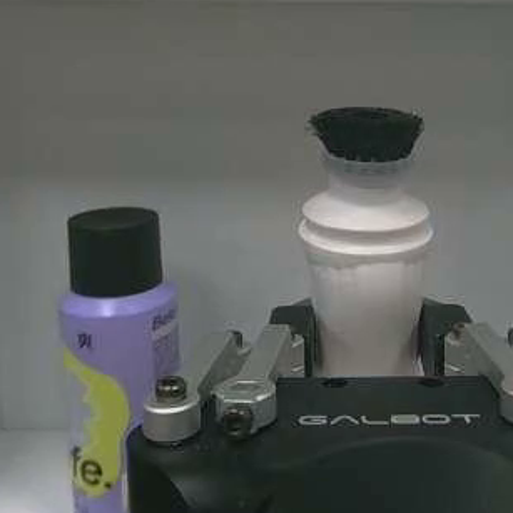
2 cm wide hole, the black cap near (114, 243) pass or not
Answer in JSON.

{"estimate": false}

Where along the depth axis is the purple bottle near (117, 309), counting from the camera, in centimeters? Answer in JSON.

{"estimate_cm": 24.2}

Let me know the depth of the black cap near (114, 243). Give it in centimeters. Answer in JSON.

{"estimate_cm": 24.1}

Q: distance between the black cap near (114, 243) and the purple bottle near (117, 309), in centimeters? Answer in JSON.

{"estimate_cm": 2.5}

